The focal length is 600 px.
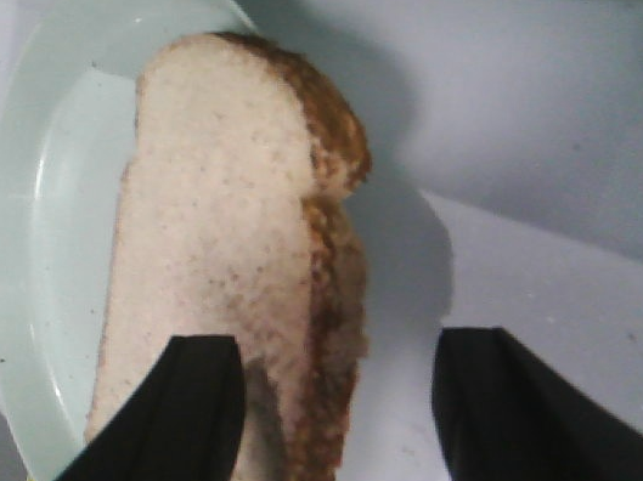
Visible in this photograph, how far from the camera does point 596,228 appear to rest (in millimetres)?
121

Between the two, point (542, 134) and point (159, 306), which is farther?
point (159, 306)

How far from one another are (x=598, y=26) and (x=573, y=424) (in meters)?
0.083

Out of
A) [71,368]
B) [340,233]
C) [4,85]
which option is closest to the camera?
[340,233]

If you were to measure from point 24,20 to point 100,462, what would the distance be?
252mm

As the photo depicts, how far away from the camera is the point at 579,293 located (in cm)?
12.3

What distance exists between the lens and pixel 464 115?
5.40 inches

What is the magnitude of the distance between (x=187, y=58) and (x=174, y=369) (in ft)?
0.255

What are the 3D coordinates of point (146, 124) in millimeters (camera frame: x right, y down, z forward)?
(-49, -33, 169)

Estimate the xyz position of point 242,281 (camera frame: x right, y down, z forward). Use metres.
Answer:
(-0.018, 0.009, 0.135)

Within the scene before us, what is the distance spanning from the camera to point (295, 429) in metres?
0.121

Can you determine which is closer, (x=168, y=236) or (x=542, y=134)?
(x=542, y=134)

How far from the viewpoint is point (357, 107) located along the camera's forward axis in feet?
0.509

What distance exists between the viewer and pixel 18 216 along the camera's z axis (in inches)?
9.97

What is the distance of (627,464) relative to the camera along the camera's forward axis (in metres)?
0.067

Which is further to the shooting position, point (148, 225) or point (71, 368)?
point (71, 368)

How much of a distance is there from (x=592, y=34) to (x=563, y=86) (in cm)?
1.1

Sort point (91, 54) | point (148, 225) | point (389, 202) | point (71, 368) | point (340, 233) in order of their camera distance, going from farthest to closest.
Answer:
point (71, 368), point (91, 54), point (148, 225), point (389, 202), point (340, 233)

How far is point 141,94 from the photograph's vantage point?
170mm

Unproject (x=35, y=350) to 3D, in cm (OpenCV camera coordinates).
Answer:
(-11.8, 4.5, 25.2)

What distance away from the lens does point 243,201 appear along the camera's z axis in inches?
5.25

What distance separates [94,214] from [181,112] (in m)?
0.098

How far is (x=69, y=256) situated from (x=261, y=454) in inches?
5.99
